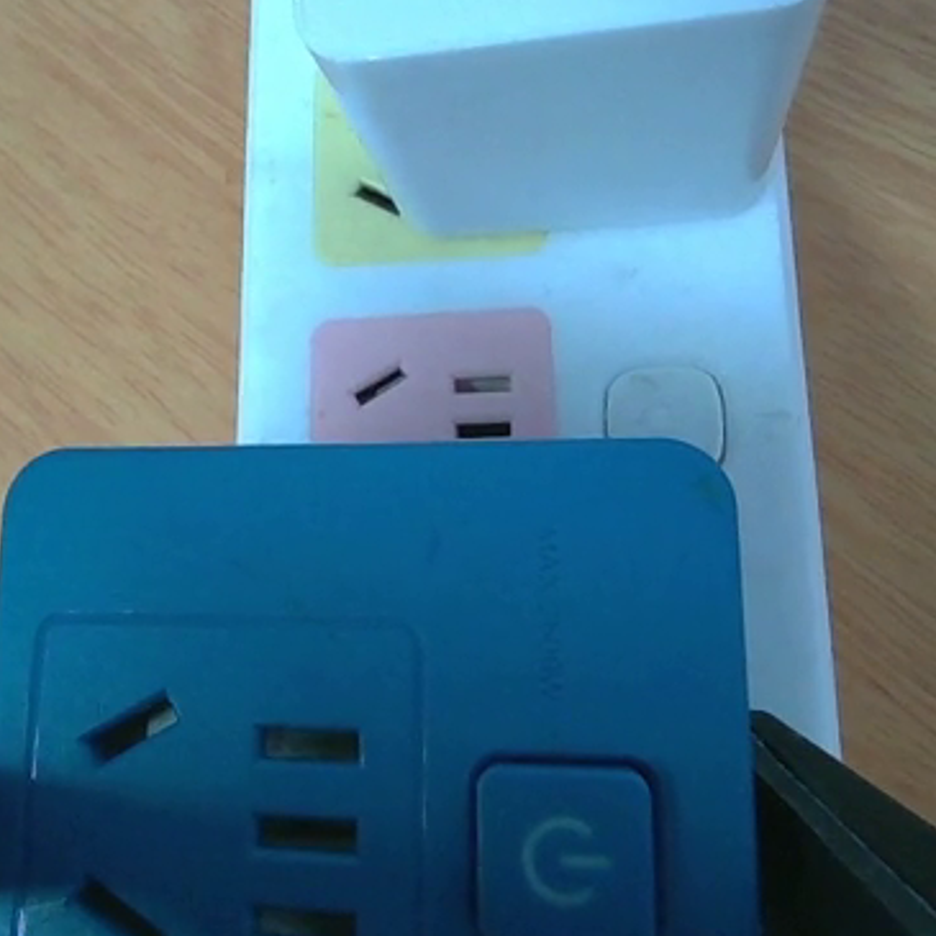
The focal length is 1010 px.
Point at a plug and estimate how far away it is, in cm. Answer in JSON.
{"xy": [370, 729], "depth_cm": 7.6}
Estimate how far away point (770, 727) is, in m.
0.084
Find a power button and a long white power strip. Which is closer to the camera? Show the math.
Power button: pixel (562, 832), depth ≈ 7.2 cm
Long white power strip: pixel (385, 332), depth ≈ 13.7 cm
Depths: 7.2 < 13.7
Answer: power button
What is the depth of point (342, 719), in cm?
7.7
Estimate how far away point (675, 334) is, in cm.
12.7
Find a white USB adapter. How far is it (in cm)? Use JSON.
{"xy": [557, 3], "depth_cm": 9.2}
